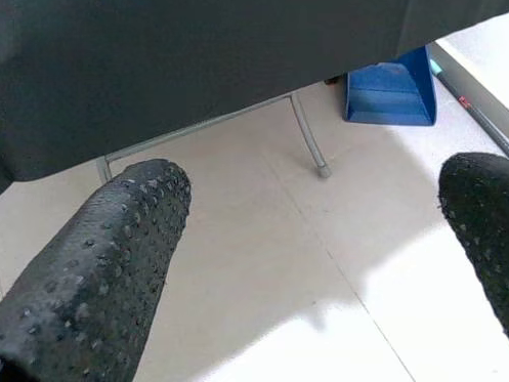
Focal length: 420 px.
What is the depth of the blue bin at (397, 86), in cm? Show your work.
True size: about 21.0 cm
Edges: (343, 88), (433, 85)
Size in pixels = sqrt((433 - 343)^2 + (88 - 85)^2) = 90 px
Depth = focal length * true size / size in pixels = 420 * 21.0 / 90 = 98.0 cm
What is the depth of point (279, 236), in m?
0.860
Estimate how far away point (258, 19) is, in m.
0.276
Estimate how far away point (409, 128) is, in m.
1.048
